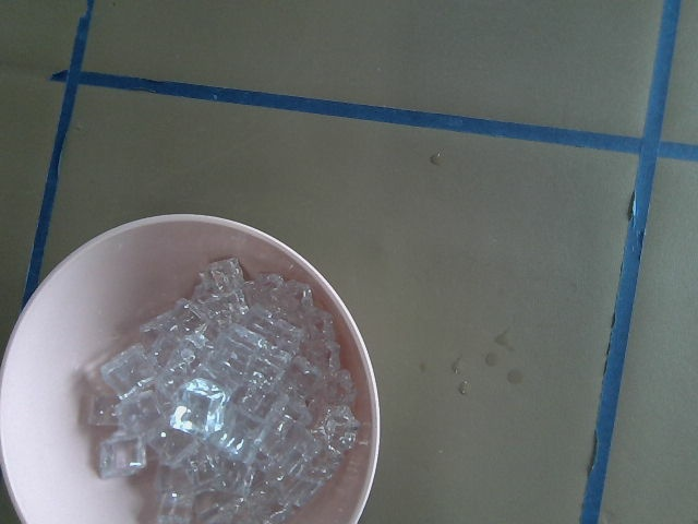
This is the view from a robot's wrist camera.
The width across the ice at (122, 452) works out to 0.028 m.
